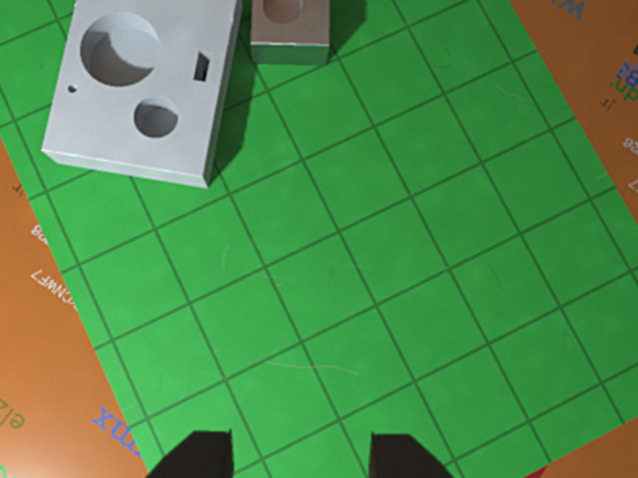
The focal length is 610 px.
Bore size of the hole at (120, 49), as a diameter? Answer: About 42 mm.
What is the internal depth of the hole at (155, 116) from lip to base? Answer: About 18 mm.
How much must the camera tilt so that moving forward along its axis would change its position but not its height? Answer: About 80°.
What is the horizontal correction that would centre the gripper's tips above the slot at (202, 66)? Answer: About 170 mm.
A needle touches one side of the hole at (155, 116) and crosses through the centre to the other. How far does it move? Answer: About 23 mm.
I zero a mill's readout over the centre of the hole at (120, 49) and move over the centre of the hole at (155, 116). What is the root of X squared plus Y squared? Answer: About 42 mm.
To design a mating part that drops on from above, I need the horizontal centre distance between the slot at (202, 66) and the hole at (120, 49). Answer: About 44 mm.
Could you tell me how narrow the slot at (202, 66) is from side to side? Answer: About 7 mm.
